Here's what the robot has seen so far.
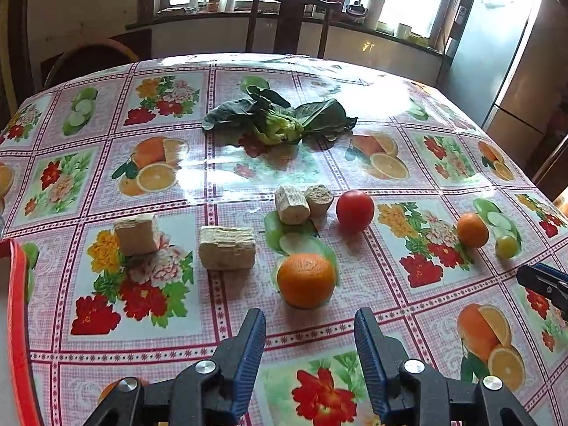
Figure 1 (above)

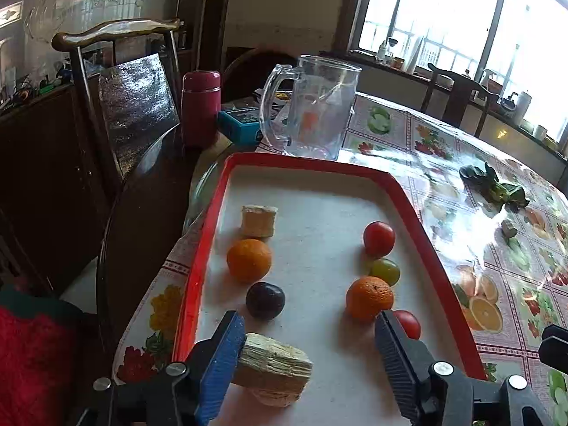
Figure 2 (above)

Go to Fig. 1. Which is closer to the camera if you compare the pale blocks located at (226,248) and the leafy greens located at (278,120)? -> The pale blocks.
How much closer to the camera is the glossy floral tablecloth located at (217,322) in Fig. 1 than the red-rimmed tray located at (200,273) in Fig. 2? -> 1.3 inches.
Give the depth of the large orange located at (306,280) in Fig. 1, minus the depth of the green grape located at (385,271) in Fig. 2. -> -2.7 inches.
